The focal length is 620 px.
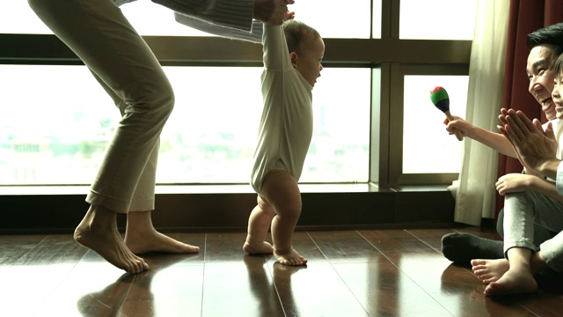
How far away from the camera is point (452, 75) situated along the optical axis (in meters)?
2.59

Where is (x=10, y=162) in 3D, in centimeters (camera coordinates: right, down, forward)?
(-108, 2, 247)

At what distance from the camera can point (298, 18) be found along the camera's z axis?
99.9 inches

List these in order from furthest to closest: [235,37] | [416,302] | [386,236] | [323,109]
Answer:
[323,109]
[386,236]
[235,37]
[416,302]

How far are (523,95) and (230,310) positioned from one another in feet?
4.64

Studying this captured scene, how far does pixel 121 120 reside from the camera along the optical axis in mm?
1587

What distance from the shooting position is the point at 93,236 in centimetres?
160

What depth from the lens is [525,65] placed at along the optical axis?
221cm

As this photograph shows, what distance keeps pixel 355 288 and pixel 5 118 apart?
1.65m

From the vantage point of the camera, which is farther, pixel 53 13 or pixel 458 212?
pixel 458 212

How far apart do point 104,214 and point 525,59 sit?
1.55 m

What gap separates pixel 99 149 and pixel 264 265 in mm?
1040

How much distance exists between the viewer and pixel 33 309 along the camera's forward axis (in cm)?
137

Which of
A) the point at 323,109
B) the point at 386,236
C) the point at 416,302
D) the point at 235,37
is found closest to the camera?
the point at 416,302

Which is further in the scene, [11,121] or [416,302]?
[11,121]

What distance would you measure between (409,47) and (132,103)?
1.26 meters

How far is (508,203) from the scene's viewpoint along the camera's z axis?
1652mm

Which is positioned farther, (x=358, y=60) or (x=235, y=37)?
(x=358, y=60)

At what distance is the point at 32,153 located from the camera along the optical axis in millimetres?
2477

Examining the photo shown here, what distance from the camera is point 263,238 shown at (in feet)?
6.39

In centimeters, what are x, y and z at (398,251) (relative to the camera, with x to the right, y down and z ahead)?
(37, 30, 197)

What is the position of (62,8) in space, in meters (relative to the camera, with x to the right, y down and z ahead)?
(-0.53, -0.36, 1.50)

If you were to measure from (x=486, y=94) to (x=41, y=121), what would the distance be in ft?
5.69
